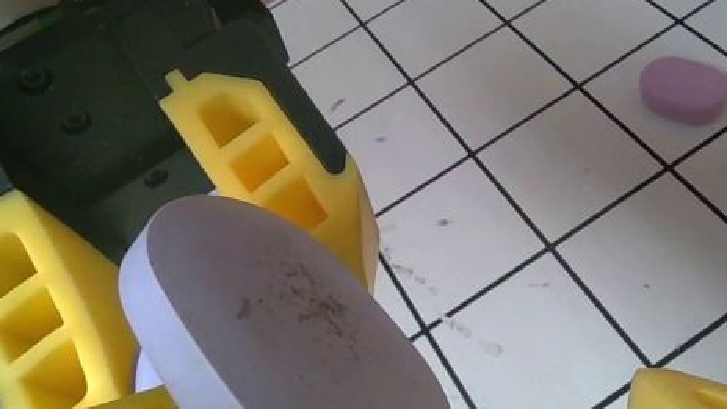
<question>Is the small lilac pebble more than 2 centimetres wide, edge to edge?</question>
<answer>yep</answer>
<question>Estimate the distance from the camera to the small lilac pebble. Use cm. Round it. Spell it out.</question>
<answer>forty-three centimetres</answer>
